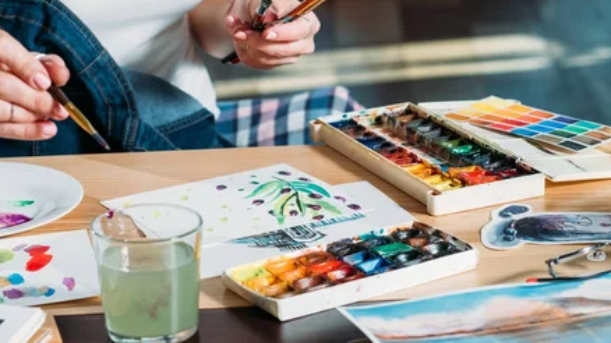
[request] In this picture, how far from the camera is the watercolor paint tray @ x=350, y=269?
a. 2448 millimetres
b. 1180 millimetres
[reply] b.
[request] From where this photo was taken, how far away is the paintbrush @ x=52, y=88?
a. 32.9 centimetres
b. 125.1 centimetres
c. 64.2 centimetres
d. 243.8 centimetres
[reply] b.
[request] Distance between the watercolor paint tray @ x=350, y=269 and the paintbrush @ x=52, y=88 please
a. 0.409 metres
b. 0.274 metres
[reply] b.
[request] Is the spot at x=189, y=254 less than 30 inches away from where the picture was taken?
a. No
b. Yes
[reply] a.
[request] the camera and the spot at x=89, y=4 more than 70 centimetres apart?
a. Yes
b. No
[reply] a.
